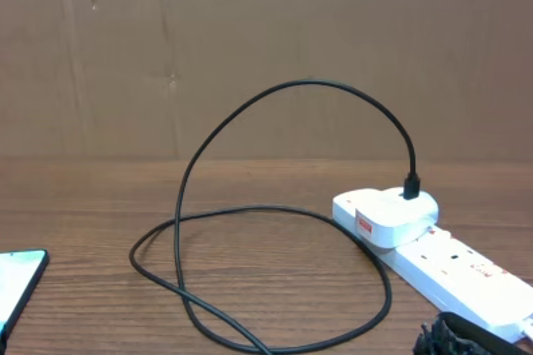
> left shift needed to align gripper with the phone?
yes
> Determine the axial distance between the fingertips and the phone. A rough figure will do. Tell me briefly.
About 0.26 metres.
